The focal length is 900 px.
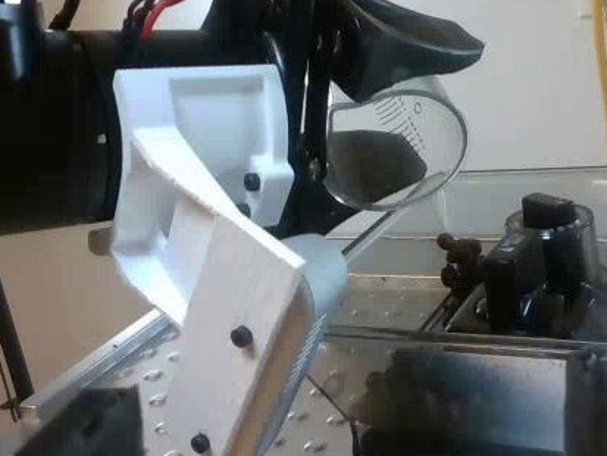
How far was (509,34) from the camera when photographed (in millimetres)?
1109

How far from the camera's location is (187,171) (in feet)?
0.781

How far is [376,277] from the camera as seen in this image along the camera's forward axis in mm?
402

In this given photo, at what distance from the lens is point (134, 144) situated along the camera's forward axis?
9.62 inches

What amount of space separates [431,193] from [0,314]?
976mm

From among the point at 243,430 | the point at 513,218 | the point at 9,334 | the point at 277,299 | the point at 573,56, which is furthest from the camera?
the point at 9,334

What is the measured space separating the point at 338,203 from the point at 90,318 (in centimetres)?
138.0

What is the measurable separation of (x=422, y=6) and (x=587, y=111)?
0.249 meters

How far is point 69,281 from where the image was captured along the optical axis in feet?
5.349

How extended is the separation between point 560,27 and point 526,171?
0.733 m

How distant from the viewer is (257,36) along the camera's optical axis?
0.280 metres

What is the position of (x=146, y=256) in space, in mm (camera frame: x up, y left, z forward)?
(-8, 46, 264)

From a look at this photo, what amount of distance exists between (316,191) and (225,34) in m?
0.061

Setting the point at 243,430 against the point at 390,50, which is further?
the point at 390,50

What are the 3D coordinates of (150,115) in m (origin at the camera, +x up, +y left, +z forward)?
(0.031, 0.042, 0.248)

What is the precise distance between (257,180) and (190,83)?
0.036m

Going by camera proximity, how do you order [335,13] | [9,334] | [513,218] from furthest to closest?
[9,334] > [513,218] > [335,13]

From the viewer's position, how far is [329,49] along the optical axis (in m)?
0.285

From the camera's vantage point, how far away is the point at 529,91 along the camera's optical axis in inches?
43.87

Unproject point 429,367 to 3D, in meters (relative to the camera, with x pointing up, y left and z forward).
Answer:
(-0.044, -0.040, 0.281)

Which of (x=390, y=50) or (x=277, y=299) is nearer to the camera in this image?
(x=277, y=299)

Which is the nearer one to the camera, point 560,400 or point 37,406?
point 560,400

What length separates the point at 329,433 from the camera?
33.7 centimetres
